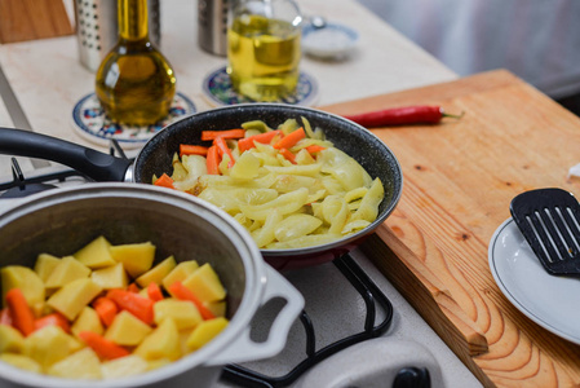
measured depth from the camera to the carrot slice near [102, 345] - 76.9 cm
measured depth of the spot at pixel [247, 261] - 78.5 cm
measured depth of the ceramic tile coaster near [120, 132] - 119.8 cm
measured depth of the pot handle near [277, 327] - 75.3 cm
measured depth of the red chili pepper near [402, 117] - 122.5 cm
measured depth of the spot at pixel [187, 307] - 78.8 cm
